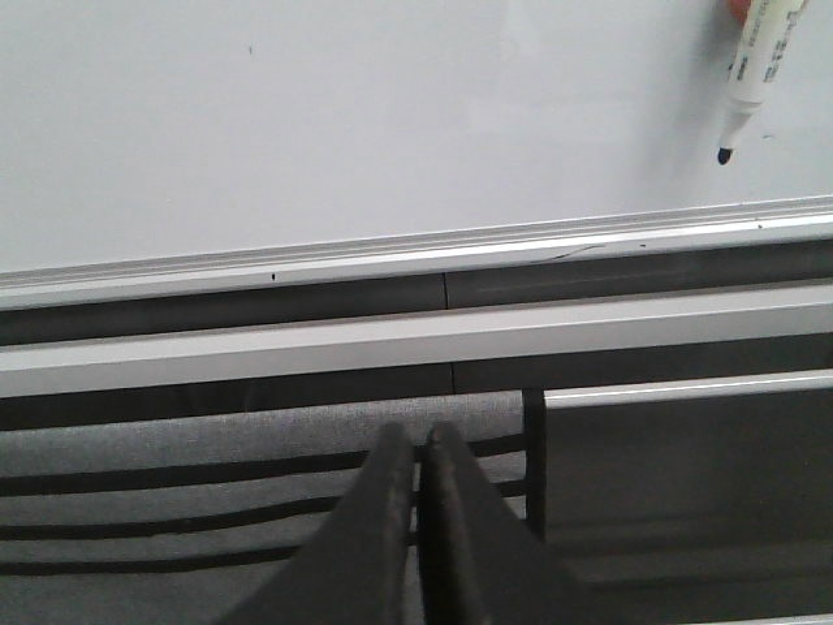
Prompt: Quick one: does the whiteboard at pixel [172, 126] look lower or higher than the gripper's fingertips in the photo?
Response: higher

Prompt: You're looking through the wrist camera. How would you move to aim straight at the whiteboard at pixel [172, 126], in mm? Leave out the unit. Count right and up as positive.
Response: -94, 41

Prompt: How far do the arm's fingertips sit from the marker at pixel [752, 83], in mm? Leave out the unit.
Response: 185

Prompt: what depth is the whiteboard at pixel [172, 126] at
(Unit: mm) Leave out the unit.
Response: 255

